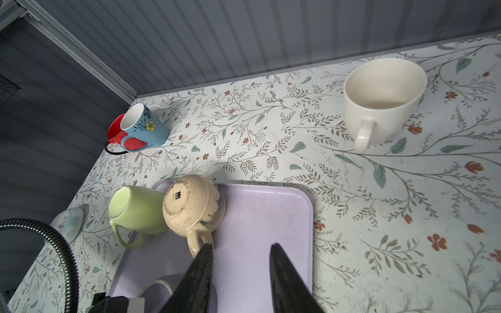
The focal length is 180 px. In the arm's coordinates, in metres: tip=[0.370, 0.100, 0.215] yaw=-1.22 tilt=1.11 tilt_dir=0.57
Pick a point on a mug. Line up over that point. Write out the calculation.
Mug: pixel (385, 86)
Where the gripper would land: (296, 268)
Offset right in the image ~ 0.175 m
Offset up in the image ~ 0.203 m
Image right, in the arm's axes = (cos(yaw), sin(yaw)) = (cos(-1.22), sin(-1.22)) = (0.344, -0.939)
Image up, in the arm's axes = (-sin(yaw), cos(yaw)) = (0.939, 0.344)
Move = offset right * image right + offset up * image up = 0.175 * (0.344, -0.939) + 0.203 * (0.939, 0.344) = (0.251, -0.094) m
New position = tip + move = (0.370, 0.100) + (0.251, -0.094) = (0.621, 0.006) m
Distance to move = sqrt(0.251**2 + (-0.094)**2) = 0.268 m
Lined up already (within 0.02 m)? 0.268 >= 0.02, so no
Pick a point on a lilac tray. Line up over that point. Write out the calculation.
Lilac tray: pixel (268, 216)
Where the gripper would land: (296, 268)
Offset right in the image ~ -0.032 m
Offset up in the image ~ 0.070 m
Image right, in the arm's axes = (cos(yaw), sin(yaw)) = (cos(-1.22), sin(-1.22)) = (0.344, -0.939)
Image up, in the arm's axes = (-sin(yaw), cos(yaw)) = (0.939, 0.344)
Move = offset right * image right + offset up * image up = -0.032 * (0.344, -0.939) + 0.070 * (0.939, 0.344) = (0.055, 0.054) m
New position = tip + move = (0.370, 0.100) + (0.055, 0.054) = (0.425, 0.154) m
Distance to move = sqrt(0.055**2 + 0.054**2) = 0.077 m
Lined up already (within 0.02 m)? 0.077 >= 0.02, so no
